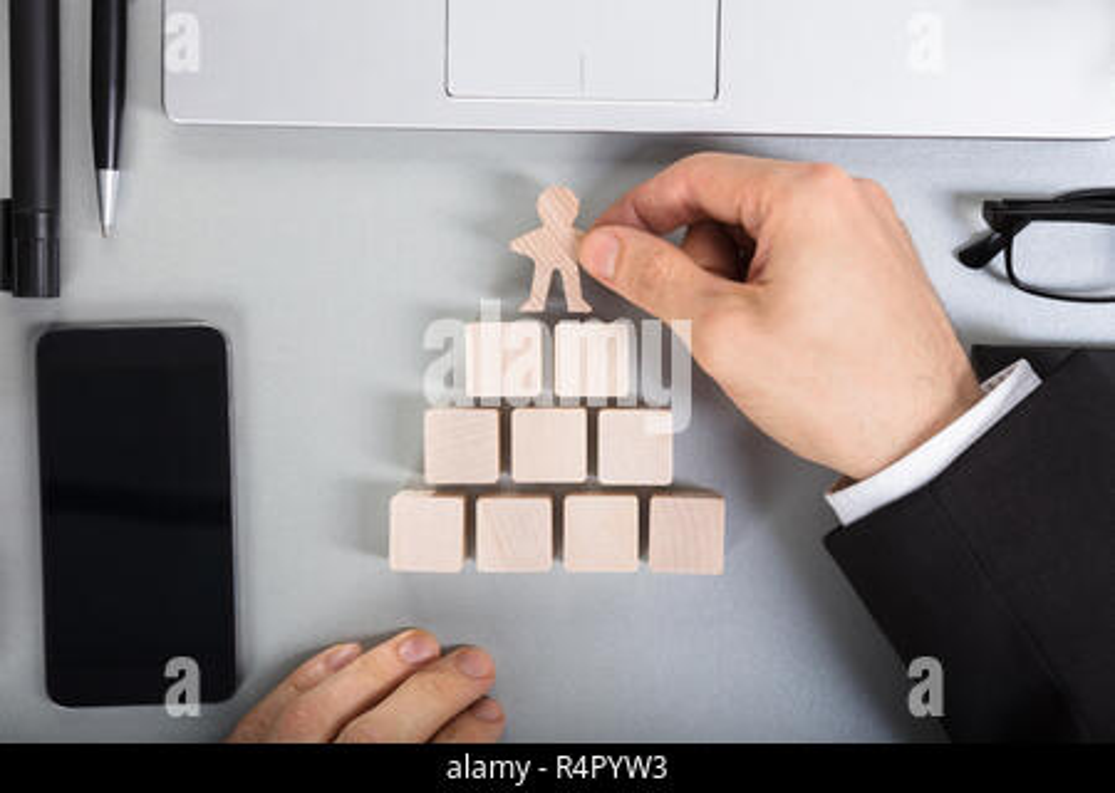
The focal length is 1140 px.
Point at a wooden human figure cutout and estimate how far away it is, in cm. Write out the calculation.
Position in the image: (553, 251)
Edge pixels: (543, 311), (556, 187)
Span in pixels = √((556 − 543)² + (311 − 187)²) = 125 px
True span ≈ 4.5 cm
Distance = focal length × true span ÷ span in pixels = 1140 × 4.5 ÷ 125 = 41.0 cm
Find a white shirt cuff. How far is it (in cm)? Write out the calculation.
Position in the image: (935, 447)
Edge pixels: (841, 519), (1036, 375)
Span in pixels = √((1036 − 841)² + (519 − 375)²) = 242 px
True span ≈ 8.3 cm
Distance = focal length × true span ÷ span in pixels = 1140 × 8.3 ÷ 242 = 39.1 cm
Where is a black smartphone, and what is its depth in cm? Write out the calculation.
Position in the image: (135, 514)
Edge pixels: (130, 330), (139, 702)
Span in pixels = √((139 − 130)² + (702 − 330)²) = 372 px
True span ≈ 14.0 cm
Distance = focal length × true span ÷ span in pixels = 1140 × 14.0 ÷ 372 = 42.9 cm
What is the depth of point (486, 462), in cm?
40.6
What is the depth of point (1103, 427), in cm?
38.2
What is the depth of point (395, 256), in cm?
43.3
